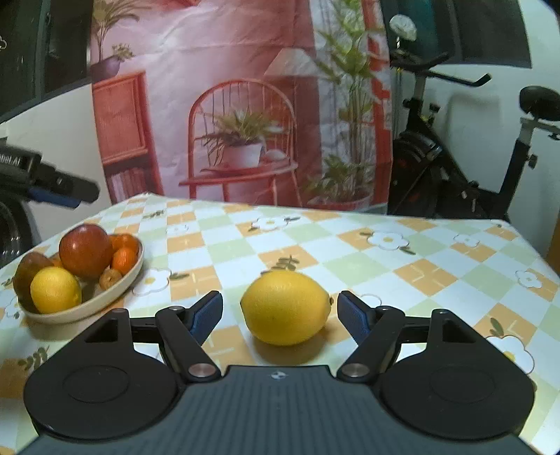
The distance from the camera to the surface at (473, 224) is 34.7 cm.
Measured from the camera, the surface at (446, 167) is 95.2 cm away.
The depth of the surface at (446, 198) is 101.3 cm.
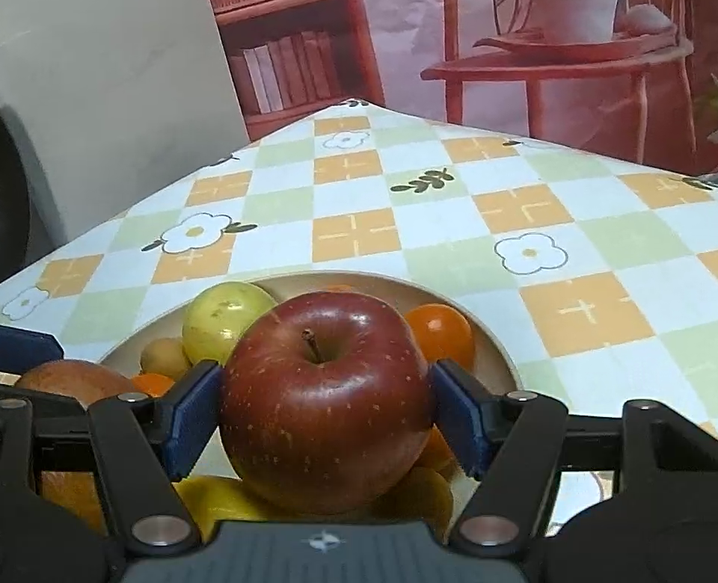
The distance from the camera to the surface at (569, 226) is 32.0 cm.
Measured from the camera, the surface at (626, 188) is 34.5 cm away.
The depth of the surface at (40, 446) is 8.3 cm.
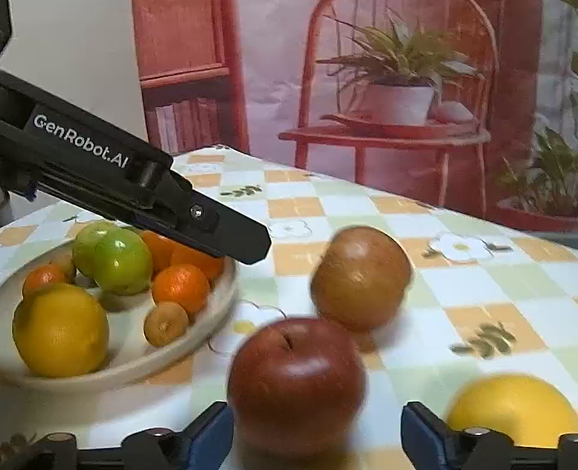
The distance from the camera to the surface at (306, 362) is 16.9 cm.
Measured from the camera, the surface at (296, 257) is 36.7 cm away.
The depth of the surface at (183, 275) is 28.2 cm.
